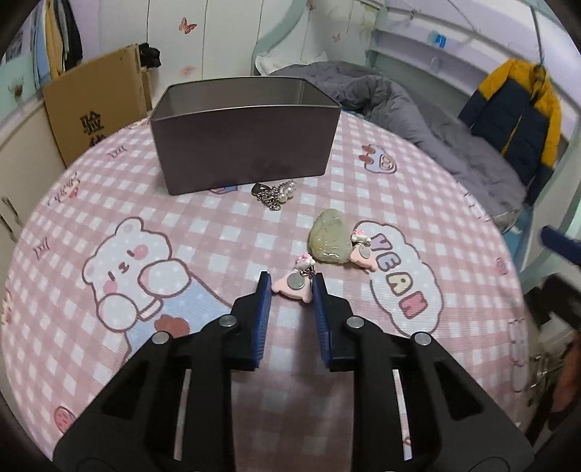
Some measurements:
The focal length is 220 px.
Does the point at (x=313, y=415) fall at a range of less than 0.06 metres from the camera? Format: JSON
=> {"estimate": false}
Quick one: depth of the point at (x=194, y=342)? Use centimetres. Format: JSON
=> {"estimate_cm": 6.5}
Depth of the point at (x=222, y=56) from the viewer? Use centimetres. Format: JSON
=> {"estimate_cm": 121.2}
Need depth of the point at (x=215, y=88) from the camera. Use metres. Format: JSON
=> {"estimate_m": 0.186}
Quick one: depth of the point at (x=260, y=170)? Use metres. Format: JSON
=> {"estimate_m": 0.177}
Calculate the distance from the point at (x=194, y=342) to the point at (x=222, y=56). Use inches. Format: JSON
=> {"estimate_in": 68.7}
